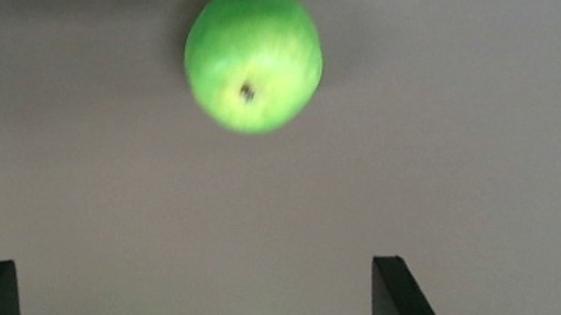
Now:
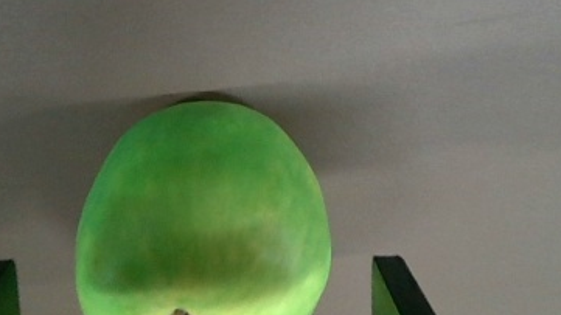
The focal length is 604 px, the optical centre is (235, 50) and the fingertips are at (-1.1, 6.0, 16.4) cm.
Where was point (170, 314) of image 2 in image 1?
[240, 85]
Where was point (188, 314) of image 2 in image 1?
[249, 86]
